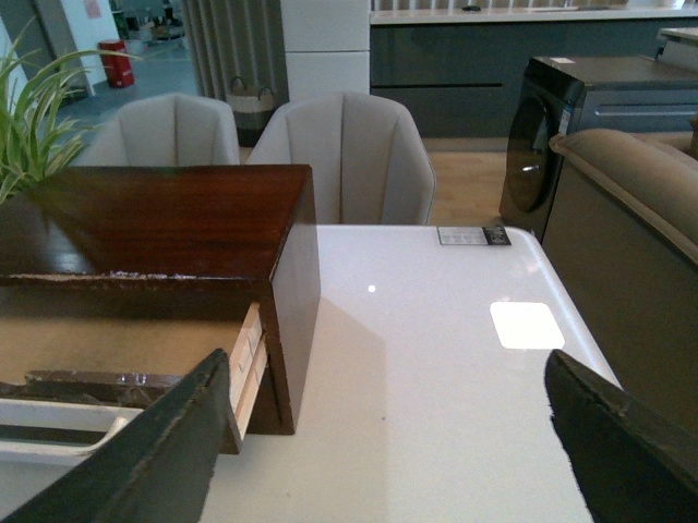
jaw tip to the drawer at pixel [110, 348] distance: 0.386 meters.
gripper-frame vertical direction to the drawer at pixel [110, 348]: Down.
